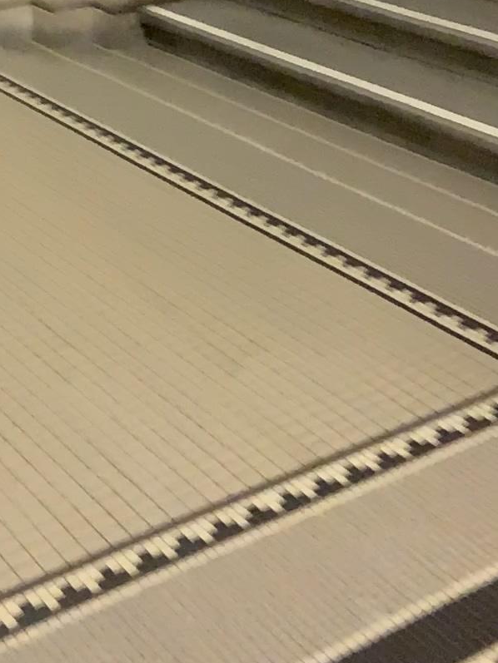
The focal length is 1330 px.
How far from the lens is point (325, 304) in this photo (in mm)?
3252

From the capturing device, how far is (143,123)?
435cm

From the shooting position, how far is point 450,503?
2.54 metres

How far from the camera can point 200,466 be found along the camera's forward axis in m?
2.61

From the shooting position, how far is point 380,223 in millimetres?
3665

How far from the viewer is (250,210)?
3.73 m

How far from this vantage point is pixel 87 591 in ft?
7.43

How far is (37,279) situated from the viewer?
3.33 meters

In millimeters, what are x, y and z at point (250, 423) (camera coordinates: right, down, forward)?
(0, 184, 2761)

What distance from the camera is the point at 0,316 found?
10.3 ft
